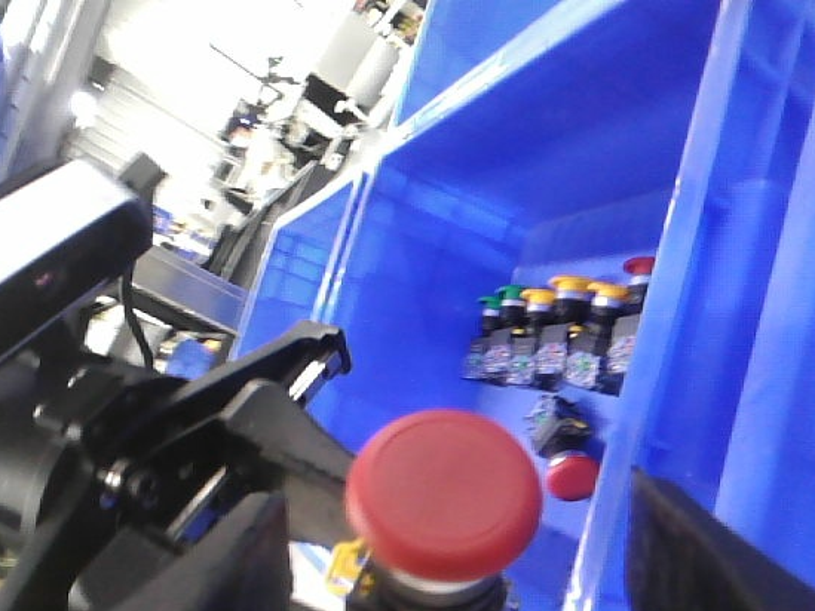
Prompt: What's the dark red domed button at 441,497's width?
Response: approximately 0.038 m

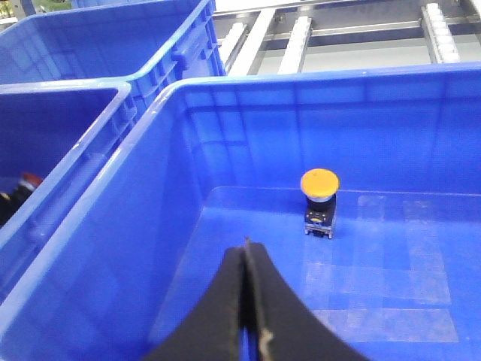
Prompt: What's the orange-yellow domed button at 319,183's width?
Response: approximately 0.037 m

